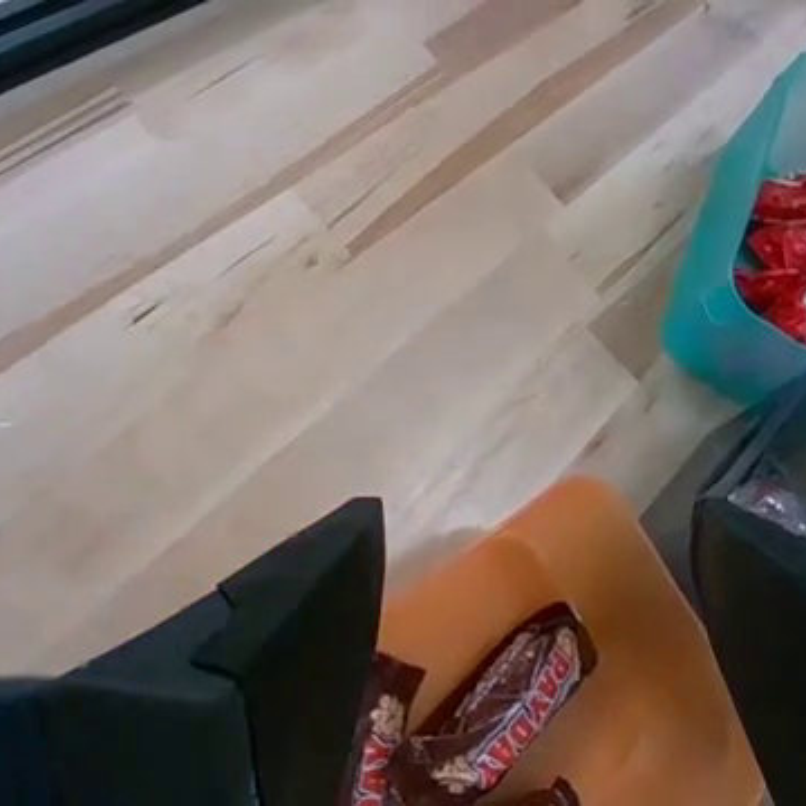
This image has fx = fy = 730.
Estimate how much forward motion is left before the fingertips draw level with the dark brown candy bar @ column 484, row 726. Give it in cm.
About 11.0 centimetres.
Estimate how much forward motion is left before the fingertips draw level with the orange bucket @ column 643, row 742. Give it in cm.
About 14.1 centimetres.
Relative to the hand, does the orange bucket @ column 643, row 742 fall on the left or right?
Right.
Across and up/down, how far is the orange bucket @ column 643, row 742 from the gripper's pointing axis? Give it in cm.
5.7 centimetres to the right, then 18.0 centimetres down.
